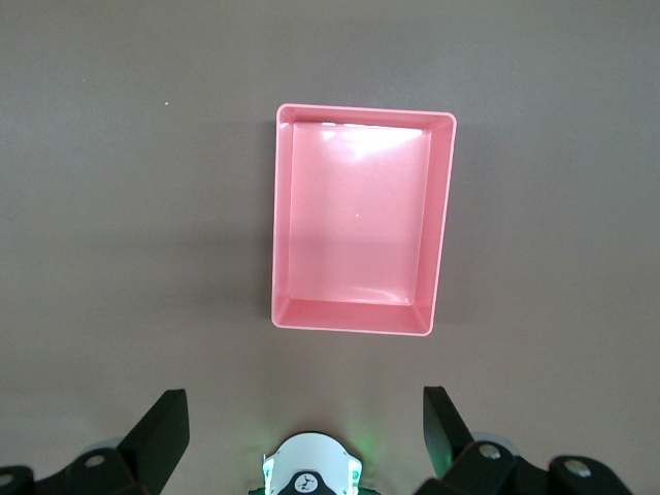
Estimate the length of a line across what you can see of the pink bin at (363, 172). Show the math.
Real size: about 25.0 cm
Opposite edges: (274, 215), (444, 225)
Size in pixels = sqrt((444 - 274)^2 + (225 - 215)^2) = 170 px
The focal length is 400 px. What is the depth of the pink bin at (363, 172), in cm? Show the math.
Depth = focal length * real size / size in pixels = 400 * 25.0 / 170 = 58.8 cm
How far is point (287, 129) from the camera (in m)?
0.592
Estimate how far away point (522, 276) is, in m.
0.674
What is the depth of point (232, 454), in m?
0.776
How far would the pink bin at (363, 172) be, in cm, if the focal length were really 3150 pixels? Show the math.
Depth = focal length * real size / size in pixels = 3150 * 25.0 / 170 = 463.2 cm
